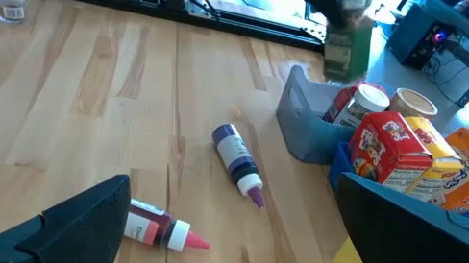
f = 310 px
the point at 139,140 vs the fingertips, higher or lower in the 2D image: higher
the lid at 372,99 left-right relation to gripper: right
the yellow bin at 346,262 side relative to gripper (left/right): right
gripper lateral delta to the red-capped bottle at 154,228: left 6 cm
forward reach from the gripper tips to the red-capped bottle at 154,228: 15 cm
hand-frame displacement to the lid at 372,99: right 20 cm, down 4 cm and forward 30 cm
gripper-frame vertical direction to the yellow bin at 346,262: down
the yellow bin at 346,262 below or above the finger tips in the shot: below
